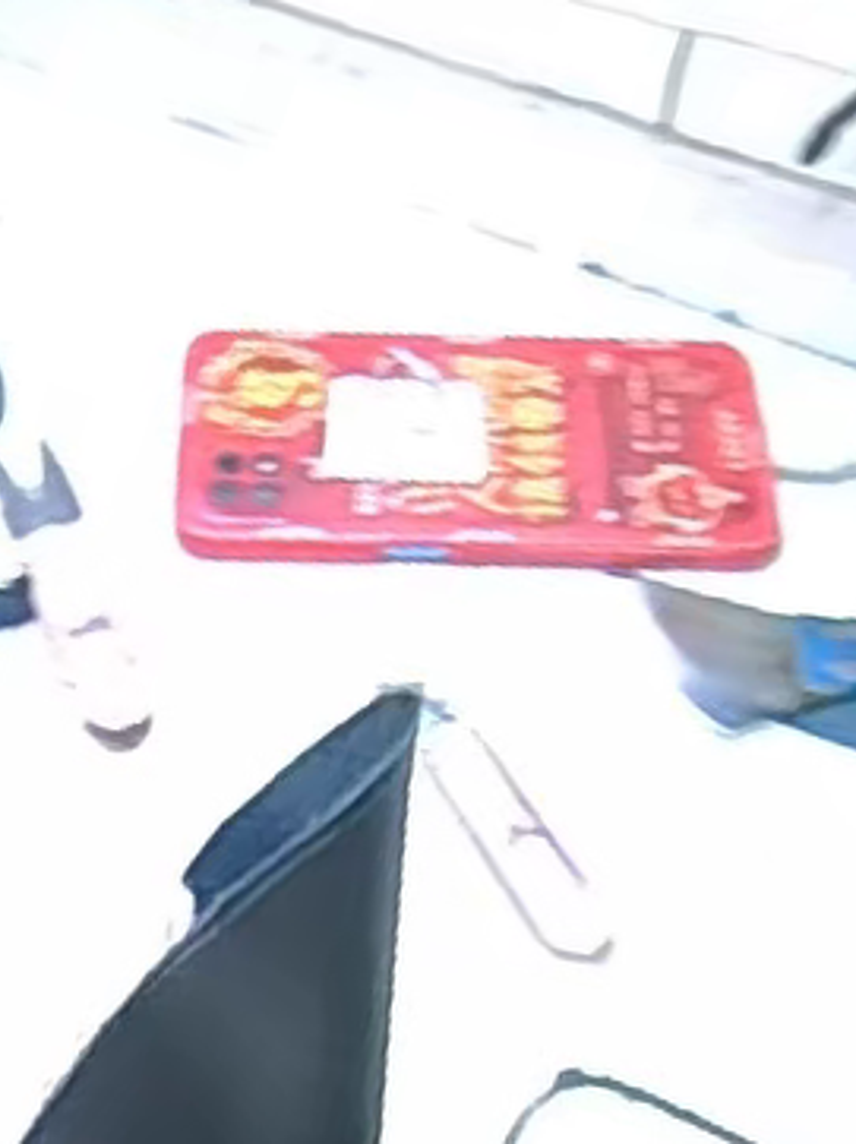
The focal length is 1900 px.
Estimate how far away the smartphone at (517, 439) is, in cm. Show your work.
Edge pixels: (176, 443), (771, 458)
Physical span parallel to the image plane ≈ 16.1 cm
Span in the image = √((771 − 176)² + (458 − 443)²) = 595 px
Distance from the camera = focal length × physical span ÷ span in the image = 1900 × 16.1 ÷ 595 = 51.4 cm
